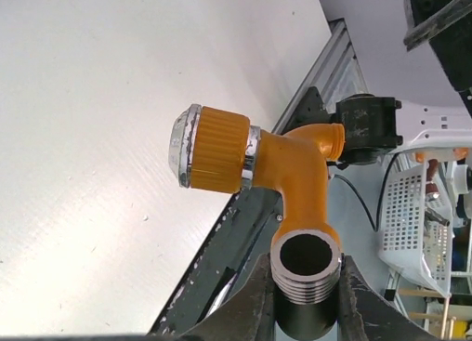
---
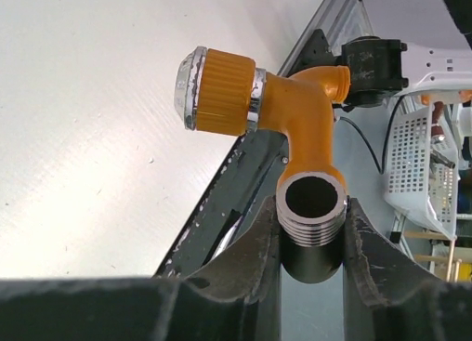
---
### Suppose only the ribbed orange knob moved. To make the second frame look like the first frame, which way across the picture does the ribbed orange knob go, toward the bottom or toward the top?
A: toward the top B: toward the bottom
B

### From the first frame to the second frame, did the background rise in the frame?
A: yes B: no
A

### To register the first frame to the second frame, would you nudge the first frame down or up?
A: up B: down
A

